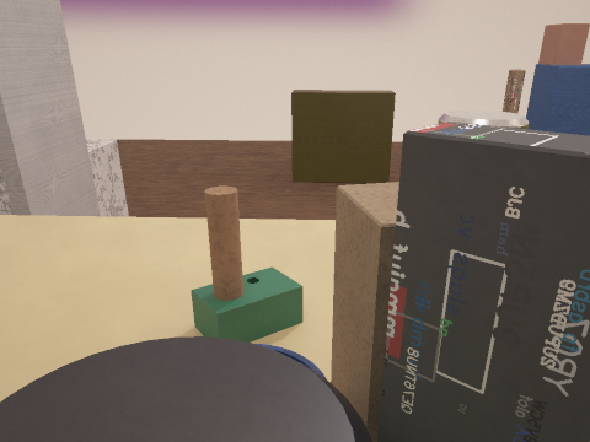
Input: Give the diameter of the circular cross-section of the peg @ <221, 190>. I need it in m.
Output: 0.019
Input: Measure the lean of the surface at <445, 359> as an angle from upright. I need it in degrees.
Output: 0
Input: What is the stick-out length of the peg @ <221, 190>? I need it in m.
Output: 0.067
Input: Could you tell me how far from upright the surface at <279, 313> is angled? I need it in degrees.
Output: 0
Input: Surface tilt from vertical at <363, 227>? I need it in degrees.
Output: 0
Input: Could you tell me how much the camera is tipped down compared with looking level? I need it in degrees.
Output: 19
